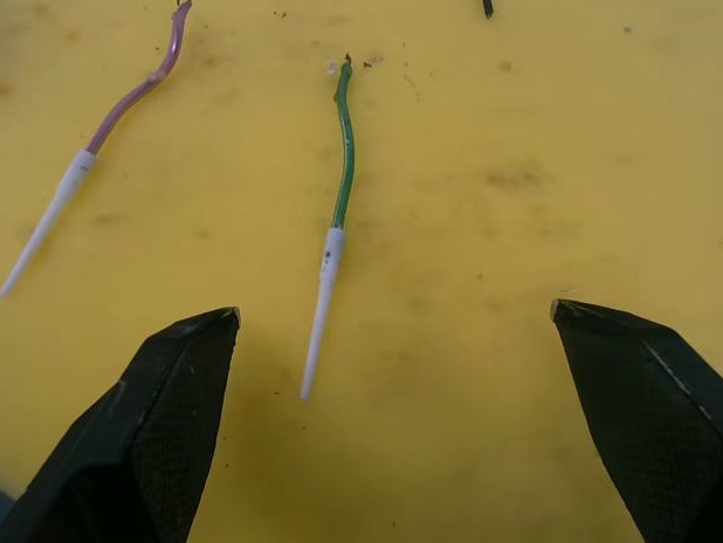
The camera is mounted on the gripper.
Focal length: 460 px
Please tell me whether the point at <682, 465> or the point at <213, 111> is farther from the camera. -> the point at <213, 111>
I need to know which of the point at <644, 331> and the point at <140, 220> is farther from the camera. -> the point at <140, 220>
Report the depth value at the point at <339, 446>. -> 10.7 cm
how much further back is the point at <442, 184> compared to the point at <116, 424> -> 7.9 cm
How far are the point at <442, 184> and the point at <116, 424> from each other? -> 10.8 cm
